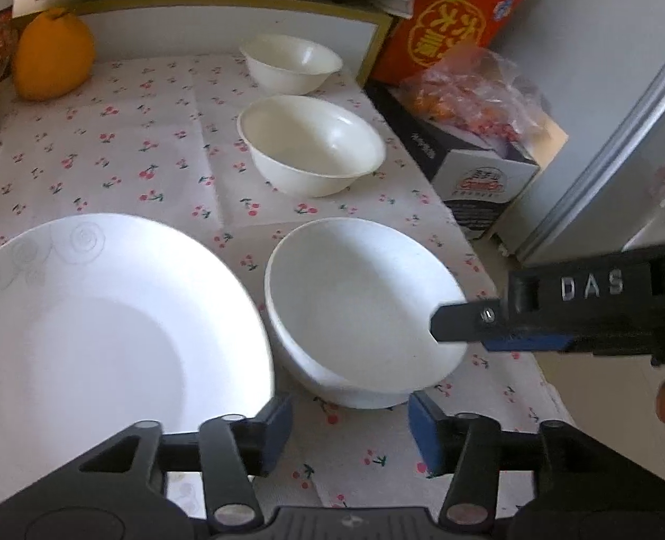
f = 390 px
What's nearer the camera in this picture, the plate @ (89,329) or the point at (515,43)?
the plate @ (89,329)
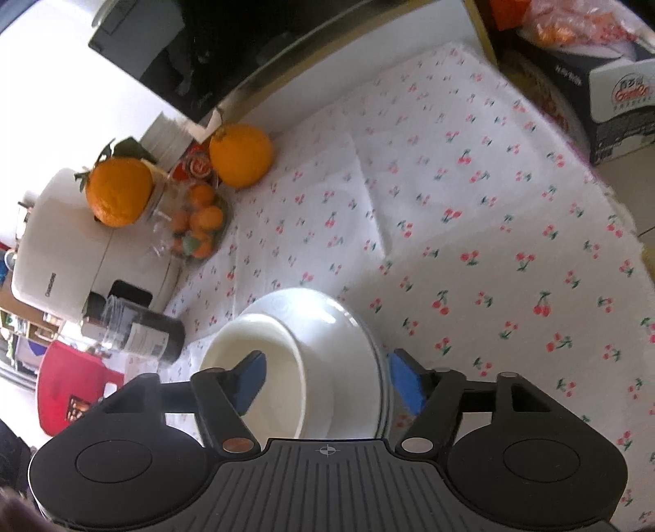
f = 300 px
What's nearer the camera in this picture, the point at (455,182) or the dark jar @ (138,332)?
the point at (455,182)
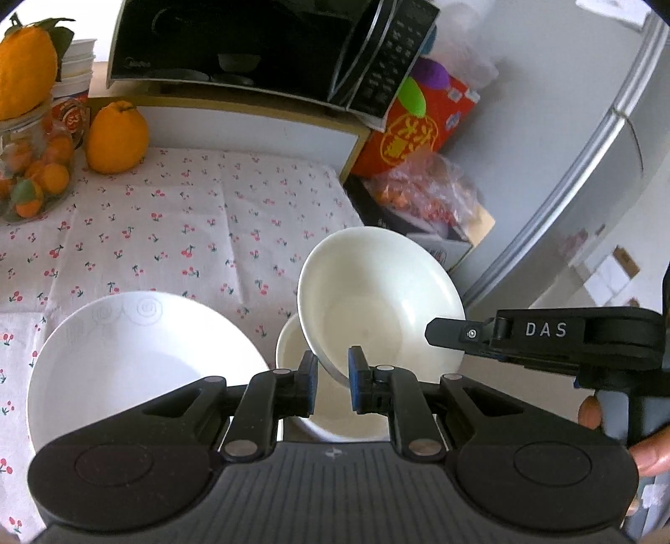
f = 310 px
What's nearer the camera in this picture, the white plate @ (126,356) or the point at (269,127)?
the white plate @ (126,356)
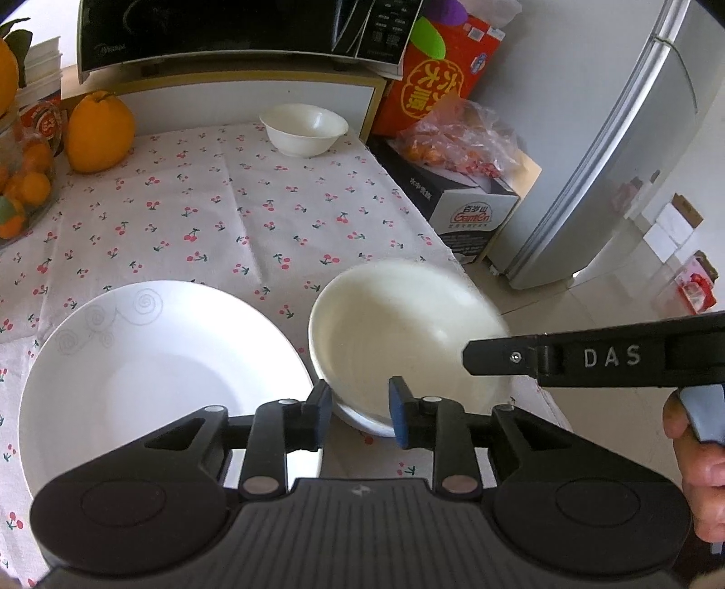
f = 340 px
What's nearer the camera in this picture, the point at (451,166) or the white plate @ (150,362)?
the white plate @ (150,362)
